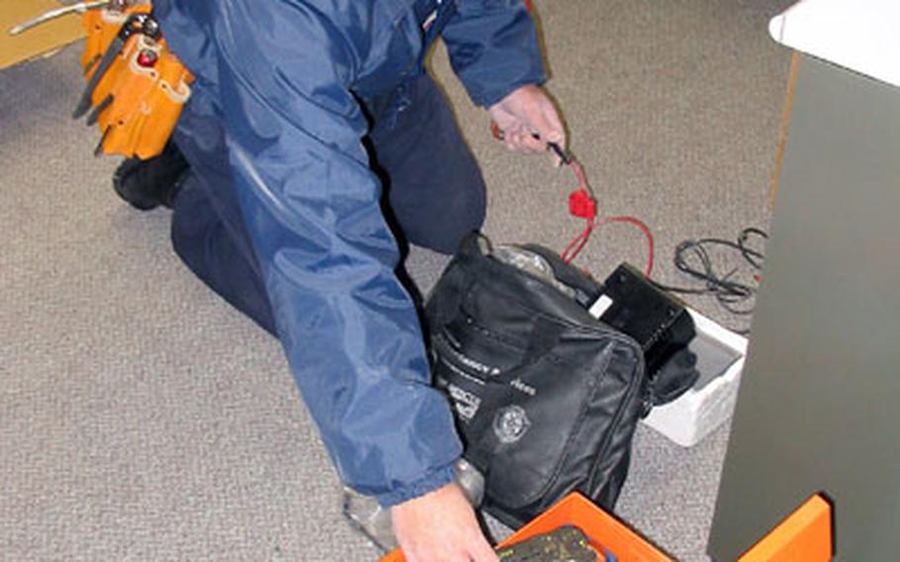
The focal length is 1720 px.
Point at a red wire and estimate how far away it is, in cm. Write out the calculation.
Pixel: (600, 223)
Edge pixels: (570, 165), (652, 265)
Apparent size = sqrt((652 - 570)^2 + (265 - 165)^2) = 129 px
True size ≈ 23.3 cm
Depth = focal length * true size / apparent size = 1720 * 23.3 / 129 = 310.7 cm
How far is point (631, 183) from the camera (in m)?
3.246
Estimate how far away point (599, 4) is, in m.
3.806
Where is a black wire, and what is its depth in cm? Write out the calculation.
Pixel: (713, 278)
Edge pixels: (651, 280), (761, 268)
Apparent size = sqrt((761 - 651)^2 + (280 - 268)^2) = 111 px
True size ≈ 19.5 cm
Depth = focal length * true size / apparent size = 1720 * 19.5 / 111 = 302.2 cm
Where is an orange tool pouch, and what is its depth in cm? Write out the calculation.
Pixel: (132, 82)
Edge pixels: (120, 11), (143, 157)
Apparent size = sqrt((143 - 120)^2 + (157 - 11)^2) = 148 px
True size ≈ 24.5 cm
Depth = focal length * true size / apparent size = 1720 * 24.5 / 148 = 284.7 cm
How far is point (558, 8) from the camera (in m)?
3.790
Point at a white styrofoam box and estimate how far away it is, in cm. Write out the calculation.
Pixel: (703, 394)
Edge pixels: (677, 443), (733, 332)
Apparent size = sqrt((733 - 677)^2 + (443 - 332)^2) = 124 px
True size ≈ 19.5 cm
Depth = focal length * true size / apparent size = 1720 * 19.5 / 124 = 270.5 cm
